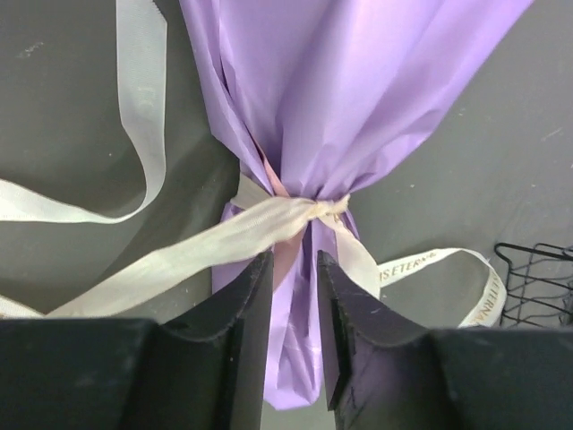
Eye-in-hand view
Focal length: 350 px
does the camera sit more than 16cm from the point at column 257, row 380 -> no
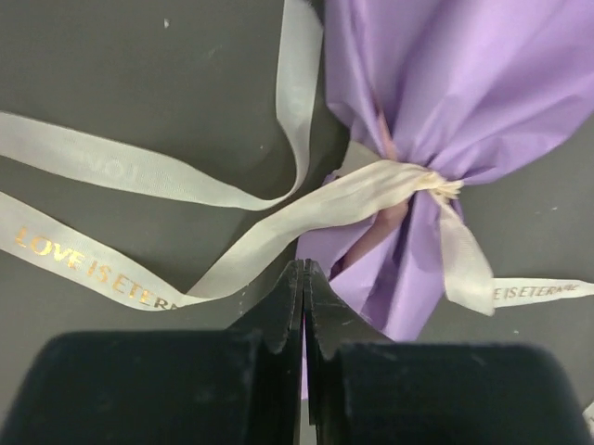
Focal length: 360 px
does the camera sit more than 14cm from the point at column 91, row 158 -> yes
